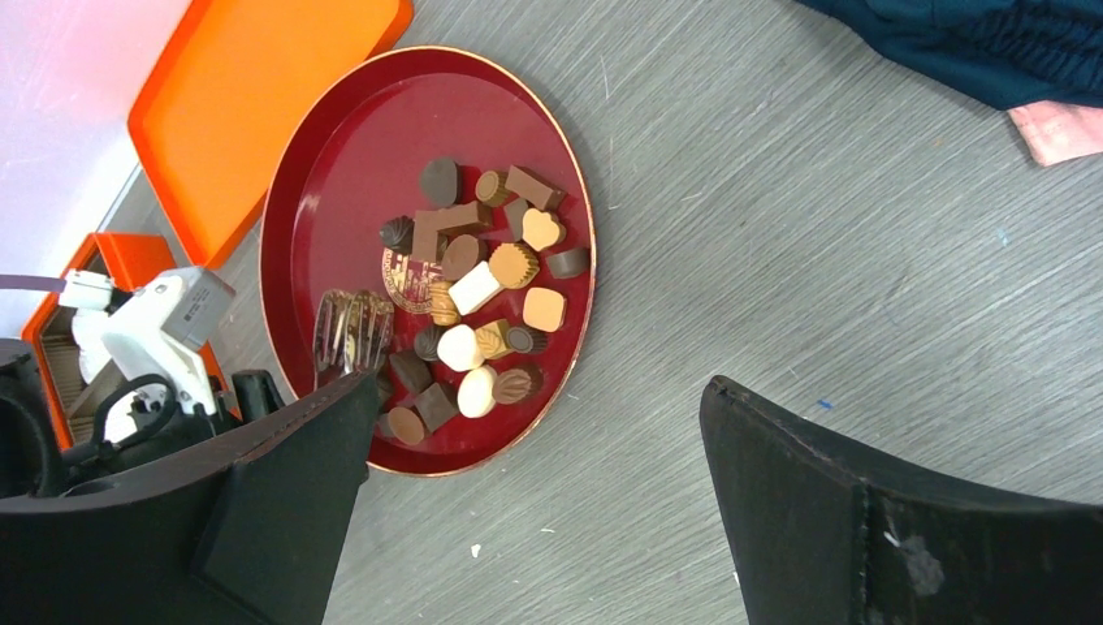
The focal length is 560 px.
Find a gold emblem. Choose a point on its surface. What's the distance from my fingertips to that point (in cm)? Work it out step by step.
Where the fingertips would meet: at (533, 387), depth: about 14.9 cm
Gold emblem: at (407, 274), depth: about 42.3 cm
Forward = object depth - fingertip depth = 42.3 - 14.9 = 27.4 cm
Right of the fingertips: about -10.0 cm
Down from the fingertips: about -5.2 cm
Total distance = sqrt(forward^2 + right^2 + down^2) = sqrt(27.4^2 + (-10.0)^2 + (-5.2)^2) = 29.6 cm
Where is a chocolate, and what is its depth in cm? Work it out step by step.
Location: (438, 181)
Edges: (440, 159), (440, 206)
Size in pixels = 206 - 159 = 47 px
Physical size: about 3.2 cm
Depth = focal length * physical size / size in pixels = 560 * 3.2 / 47 = 38.1 cm
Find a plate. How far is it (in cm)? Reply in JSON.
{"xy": [427, 104], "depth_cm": 41.1}
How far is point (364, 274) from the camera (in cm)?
44.9
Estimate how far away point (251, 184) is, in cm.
50.7
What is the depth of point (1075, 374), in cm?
25.4
